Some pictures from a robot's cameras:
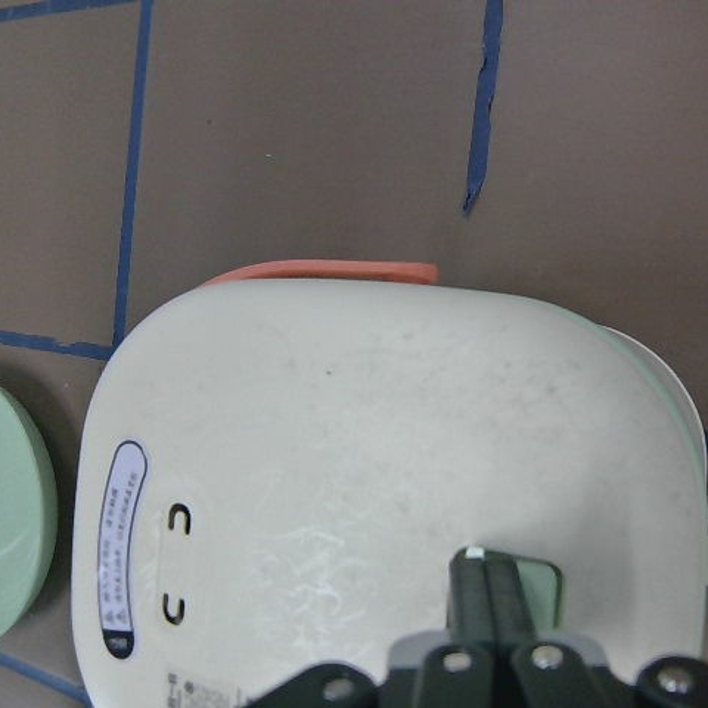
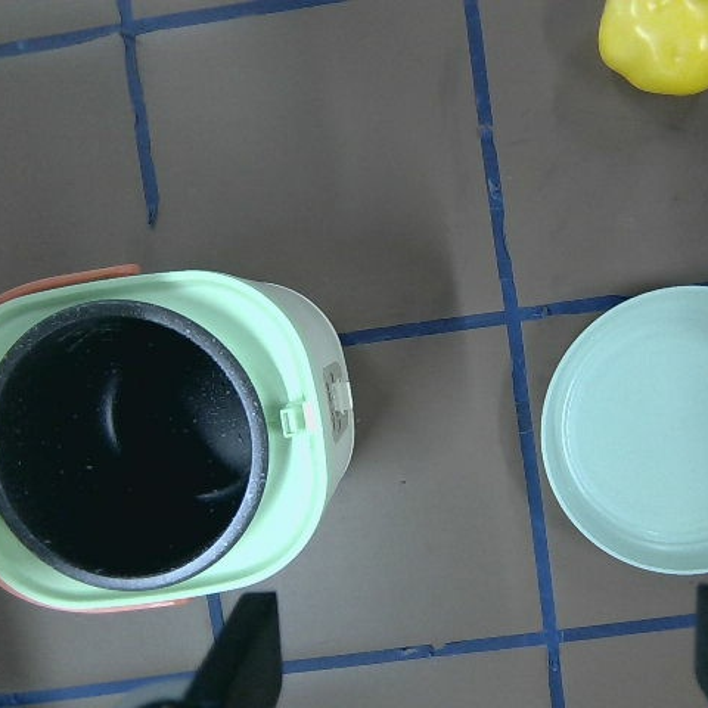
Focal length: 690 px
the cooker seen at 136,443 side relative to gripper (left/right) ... left
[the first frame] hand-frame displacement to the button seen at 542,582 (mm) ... 12 to the right; 9 up; 9 back
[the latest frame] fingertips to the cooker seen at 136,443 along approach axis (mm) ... 277
